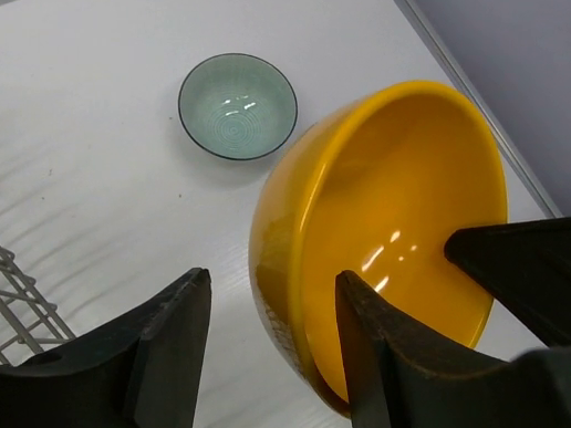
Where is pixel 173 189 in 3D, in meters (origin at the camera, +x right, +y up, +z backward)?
(-0.113, 0.024, -0.437)

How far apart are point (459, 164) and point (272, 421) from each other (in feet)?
1.05

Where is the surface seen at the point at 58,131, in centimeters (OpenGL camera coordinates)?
(-22.6, 8.2, -43.4)

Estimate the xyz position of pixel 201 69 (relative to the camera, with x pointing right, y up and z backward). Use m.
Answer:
(-0.080, 0.138, -0.418)

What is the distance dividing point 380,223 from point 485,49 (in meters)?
0.45

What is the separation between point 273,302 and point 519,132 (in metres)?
0.54

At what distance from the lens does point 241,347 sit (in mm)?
407

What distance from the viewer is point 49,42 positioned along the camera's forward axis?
0.46m

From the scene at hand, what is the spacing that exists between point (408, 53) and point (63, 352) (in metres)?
0.54

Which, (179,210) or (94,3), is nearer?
(179,210)

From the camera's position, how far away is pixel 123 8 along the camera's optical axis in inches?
18.97

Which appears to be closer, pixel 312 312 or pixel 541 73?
pixel 312 312

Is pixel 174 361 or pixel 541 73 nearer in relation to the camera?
pixel 174 361

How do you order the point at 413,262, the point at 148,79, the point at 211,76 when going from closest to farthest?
the point at 413,262 < the point at 211,76 < the point at 148,79

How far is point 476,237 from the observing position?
0.564 feet

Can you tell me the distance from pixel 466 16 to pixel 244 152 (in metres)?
0.34

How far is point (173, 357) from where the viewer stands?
0.10m

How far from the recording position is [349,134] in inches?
4.44

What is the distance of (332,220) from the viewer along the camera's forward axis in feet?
0.59

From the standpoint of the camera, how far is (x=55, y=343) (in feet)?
1.21

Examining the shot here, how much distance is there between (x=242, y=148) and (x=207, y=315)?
0.32 m

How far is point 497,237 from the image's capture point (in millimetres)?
167

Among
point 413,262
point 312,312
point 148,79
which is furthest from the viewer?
point 148,79
